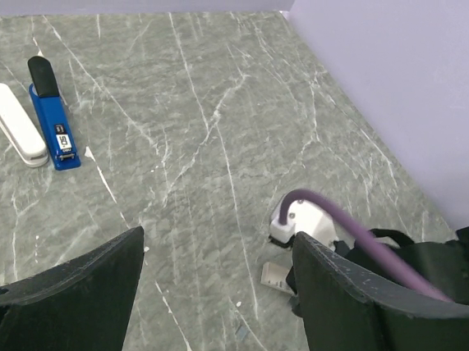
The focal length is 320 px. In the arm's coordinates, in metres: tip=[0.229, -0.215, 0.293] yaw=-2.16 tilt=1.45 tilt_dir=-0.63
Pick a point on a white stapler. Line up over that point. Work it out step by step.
White stapler: at (15, 123)
Spot straight below the gripper: (135, 332)
Offset right in the picture ≈ -0.188 m
Offset up in the picture ≈ 0.217 m
Picture right, in the arm's axes = (cos(yaw), sin(yaw)) = (cos(-2.16), sin(-2.16)) = (-0.556, -0.831)
Picture up, in the arm's axes = (-sin(yaw), cos(yaw)) = (0.831, -0.556)
Move = offset right × picture right + offset up × picture up = -0.188 × (-0.556, -0.831) + 0.217 × (0.831, -0.556) = (0.285, 0.036) m
Target = tip + move = (0.229, -0.215) + (0.285, 0.036) = (0.514, -0.179) m
Length of the move = √(0.285² + 0.036²) = 0.287 m
Lined up already (within 0.02 m)? 0.287 ≥ 0.02, so no
